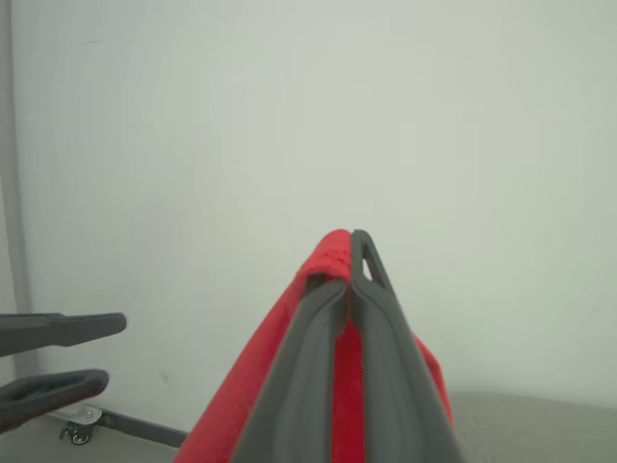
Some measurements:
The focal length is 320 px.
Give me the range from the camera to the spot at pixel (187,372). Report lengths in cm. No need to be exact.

About 69 cm.

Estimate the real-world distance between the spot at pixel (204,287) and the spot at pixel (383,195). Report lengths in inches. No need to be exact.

They're about 15 in apart.

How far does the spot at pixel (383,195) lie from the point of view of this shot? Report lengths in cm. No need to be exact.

It's 51 cm away.

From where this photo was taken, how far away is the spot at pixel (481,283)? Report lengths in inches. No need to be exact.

The spot at pixel (481,283) sits about 20 in away.

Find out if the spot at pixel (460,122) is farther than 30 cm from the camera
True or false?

True.

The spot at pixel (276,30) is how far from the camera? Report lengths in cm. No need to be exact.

It's roughly 50 cm from the lens.

